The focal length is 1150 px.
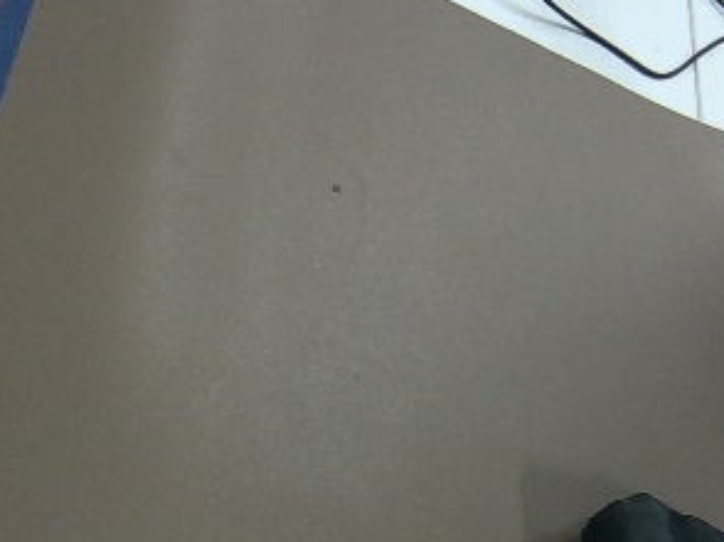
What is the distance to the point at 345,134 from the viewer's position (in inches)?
16.18

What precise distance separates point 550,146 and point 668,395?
0.108 m

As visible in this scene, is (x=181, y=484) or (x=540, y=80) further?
(x=540, y=80)

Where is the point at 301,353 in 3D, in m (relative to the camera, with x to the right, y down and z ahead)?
(-0.019, 0.026, 0.358)

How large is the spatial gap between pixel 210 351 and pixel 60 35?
11.5cm

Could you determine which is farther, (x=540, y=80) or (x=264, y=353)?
(x=540, y=80)

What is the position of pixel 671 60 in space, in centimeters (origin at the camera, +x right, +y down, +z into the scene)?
(19.3, -13.2, 74.0)

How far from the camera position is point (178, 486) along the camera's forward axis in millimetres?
316

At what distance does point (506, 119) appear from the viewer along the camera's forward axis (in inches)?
18.08

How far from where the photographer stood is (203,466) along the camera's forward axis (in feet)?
1.058

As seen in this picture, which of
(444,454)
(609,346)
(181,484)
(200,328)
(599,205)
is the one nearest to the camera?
(181,484)

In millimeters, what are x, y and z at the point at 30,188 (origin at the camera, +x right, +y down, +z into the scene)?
(-98, -25, 335)

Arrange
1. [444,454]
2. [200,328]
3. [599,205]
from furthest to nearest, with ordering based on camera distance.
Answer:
[599,205] → [444,454] → [200,328]

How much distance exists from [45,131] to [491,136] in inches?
7.08

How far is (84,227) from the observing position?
338mm

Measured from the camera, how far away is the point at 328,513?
337mm

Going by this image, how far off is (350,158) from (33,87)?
0.373ft

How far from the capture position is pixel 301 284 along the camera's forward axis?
0.371 metres

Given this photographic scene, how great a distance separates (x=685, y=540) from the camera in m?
0.393

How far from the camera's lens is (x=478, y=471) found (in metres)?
0.373

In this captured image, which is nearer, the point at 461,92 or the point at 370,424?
the point at 370,424

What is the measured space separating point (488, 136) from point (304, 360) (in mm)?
139

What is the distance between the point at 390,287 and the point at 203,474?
3.99 inches
